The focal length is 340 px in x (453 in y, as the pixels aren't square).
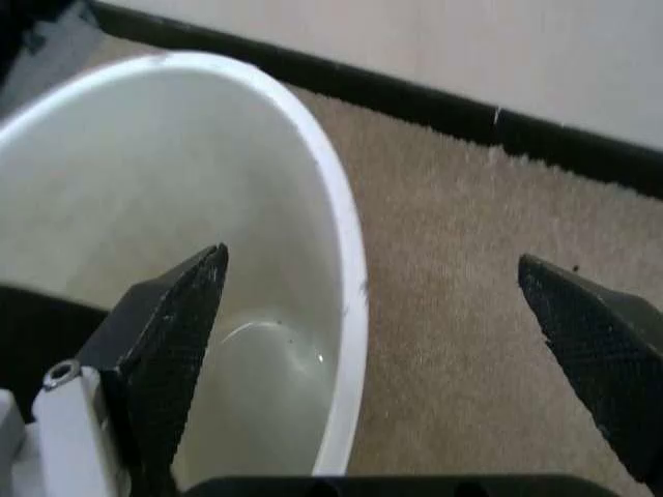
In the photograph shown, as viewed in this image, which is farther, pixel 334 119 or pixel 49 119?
pixel 334 119

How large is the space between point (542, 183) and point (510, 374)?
8.07 inches

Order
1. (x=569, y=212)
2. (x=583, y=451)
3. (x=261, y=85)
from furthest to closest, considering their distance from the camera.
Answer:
(x=569, y=212) → (x=583, y=451) → (x=261, y=85)

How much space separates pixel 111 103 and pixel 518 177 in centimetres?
47.3

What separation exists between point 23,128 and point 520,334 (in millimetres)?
471

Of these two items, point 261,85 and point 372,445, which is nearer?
point 261,85

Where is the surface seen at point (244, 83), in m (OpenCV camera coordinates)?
(-0.048, -0.074, 0.196)

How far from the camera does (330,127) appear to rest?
54.3 cm

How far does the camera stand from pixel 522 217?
1.457ft

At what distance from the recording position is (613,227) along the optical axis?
42.2cm

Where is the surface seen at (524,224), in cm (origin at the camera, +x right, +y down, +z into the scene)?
(25.9, -2.7, 44.1)

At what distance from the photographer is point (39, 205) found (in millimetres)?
213

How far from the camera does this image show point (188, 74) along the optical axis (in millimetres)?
204

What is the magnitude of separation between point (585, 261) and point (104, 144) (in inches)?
20.05

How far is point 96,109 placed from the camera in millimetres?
209

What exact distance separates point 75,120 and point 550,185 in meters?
0.516

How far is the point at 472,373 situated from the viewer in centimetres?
38.7

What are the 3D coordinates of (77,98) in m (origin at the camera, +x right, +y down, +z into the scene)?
(-0.153, -0.070, 0.204)

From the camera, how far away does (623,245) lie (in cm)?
41.2

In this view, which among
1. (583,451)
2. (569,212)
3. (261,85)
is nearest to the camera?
(261,85)

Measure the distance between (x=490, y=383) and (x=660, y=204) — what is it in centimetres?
28.8

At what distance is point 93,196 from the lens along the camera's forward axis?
231mm

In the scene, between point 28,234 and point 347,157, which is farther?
point 347,157
